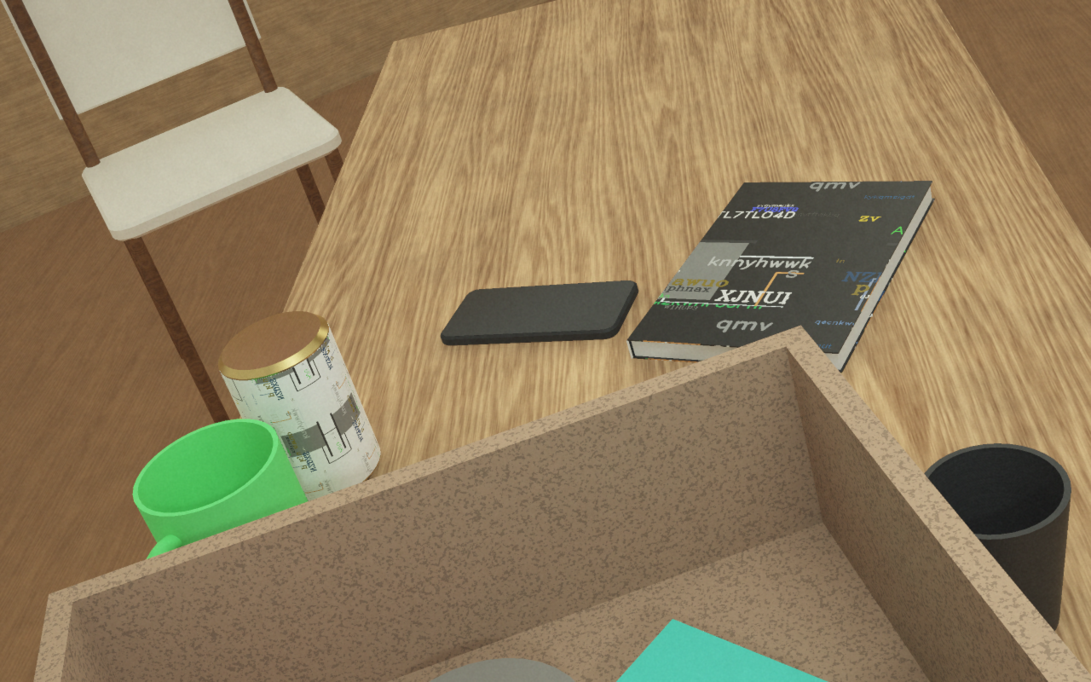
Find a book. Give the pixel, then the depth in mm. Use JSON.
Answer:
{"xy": [787, 268], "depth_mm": 938}

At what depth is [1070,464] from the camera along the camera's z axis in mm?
721

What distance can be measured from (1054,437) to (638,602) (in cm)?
24.9

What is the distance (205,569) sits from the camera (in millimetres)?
660

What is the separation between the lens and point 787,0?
143.3cm

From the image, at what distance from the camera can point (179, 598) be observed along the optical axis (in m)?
0.664

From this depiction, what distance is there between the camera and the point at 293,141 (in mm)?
2428

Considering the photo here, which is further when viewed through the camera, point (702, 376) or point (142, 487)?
point (142, 487)

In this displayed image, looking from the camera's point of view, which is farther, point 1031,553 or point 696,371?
point 696,371

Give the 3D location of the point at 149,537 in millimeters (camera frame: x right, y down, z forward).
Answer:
(-686, 340, 2318)

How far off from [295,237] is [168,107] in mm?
930

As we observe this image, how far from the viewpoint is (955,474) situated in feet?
2.081

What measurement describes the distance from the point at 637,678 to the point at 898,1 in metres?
0.936

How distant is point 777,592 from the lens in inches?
27.37

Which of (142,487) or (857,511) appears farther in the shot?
(142,487)

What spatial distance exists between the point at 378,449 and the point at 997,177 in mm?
499

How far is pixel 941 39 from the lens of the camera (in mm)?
1237

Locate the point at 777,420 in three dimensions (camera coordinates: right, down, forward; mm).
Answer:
(120, 41, 692)
